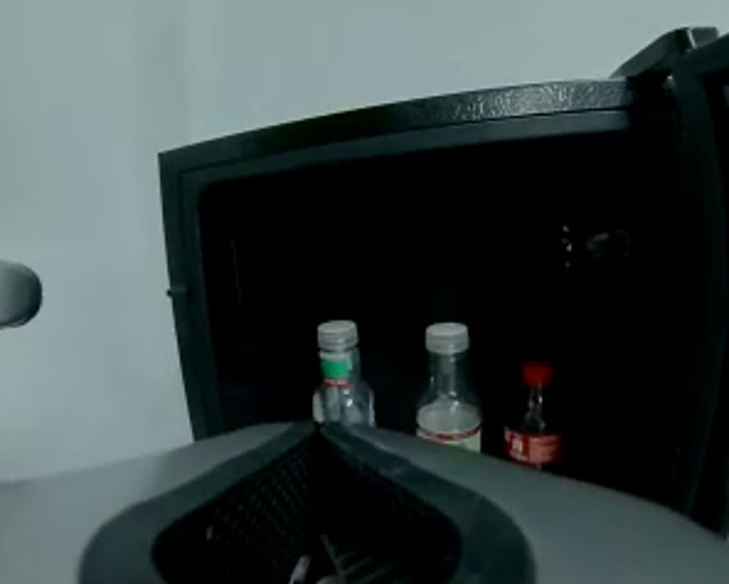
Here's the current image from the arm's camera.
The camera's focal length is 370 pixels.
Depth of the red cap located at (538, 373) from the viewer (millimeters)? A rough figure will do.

335

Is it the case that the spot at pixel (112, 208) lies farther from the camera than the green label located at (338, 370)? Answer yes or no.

yes

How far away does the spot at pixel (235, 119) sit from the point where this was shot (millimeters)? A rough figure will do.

581

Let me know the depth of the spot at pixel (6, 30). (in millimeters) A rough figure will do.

313

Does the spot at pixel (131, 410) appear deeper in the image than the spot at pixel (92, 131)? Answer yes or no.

yes

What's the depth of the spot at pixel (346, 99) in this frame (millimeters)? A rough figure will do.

545

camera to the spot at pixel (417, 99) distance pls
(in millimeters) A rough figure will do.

210

